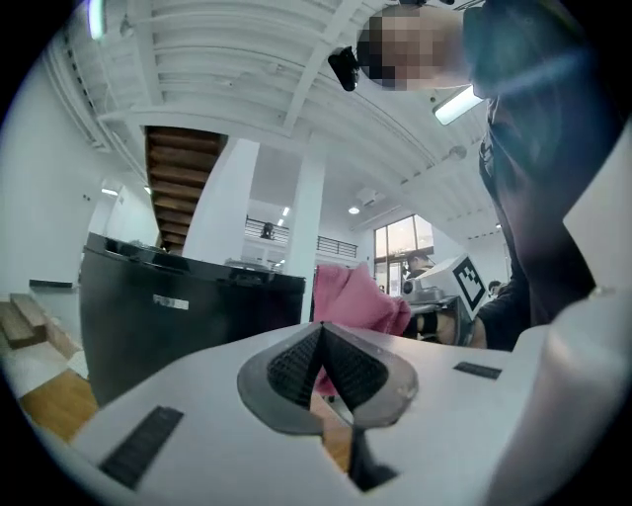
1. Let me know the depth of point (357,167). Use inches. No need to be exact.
About 70 inches.
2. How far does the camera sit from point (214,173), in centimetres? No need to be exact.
About 121 centimetres.
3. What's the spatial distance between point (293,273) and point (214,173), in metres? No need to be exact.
About 1.25 metres.
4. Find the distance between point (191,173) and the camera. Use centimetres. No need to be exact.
About 173 centimetres.
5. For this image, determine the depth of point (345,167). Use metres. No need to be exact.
About 1.83 metres.
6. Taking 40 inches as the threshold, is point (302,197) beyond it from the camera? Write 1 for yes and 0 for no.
1
